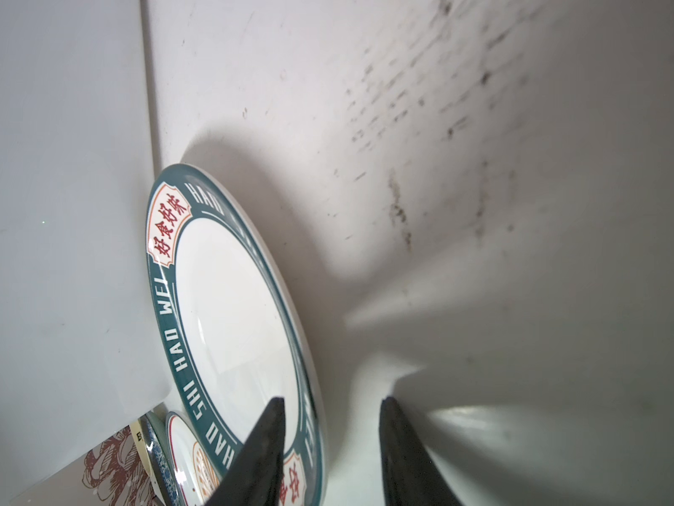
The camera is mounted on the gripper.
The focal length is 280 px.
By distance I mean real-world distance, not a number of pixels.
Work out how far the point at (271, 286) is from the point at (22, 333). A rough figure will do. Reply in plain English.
Roughly 18 cm in a straight line.
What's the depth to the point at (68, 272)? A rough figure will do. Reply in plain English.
Close to 17 cm.
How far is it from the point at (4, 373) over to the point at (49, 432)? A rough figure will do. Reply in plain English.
Approximately 7 cm.
